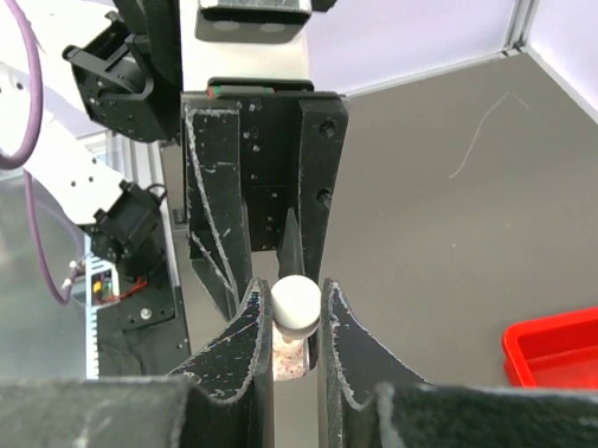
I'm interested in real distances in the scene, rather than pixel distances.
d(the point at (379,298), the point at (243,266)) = 42.3 centimetres.
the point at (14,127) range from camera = 45.3 centimetres.
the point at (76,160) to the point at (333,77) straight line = 52.6 centimetres.
